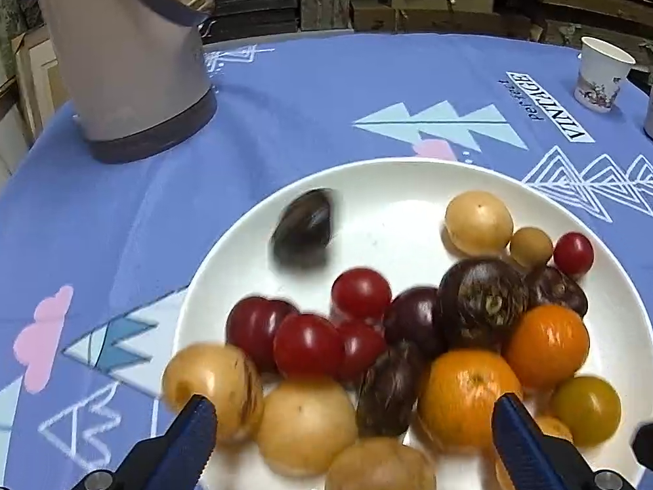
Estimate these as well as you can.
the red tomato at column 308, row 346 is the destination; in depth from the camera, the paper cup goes closer
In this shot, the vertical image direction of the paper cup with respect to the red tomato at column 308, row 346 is up.
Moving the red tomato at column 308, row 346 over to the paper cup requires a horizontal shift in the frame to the right.
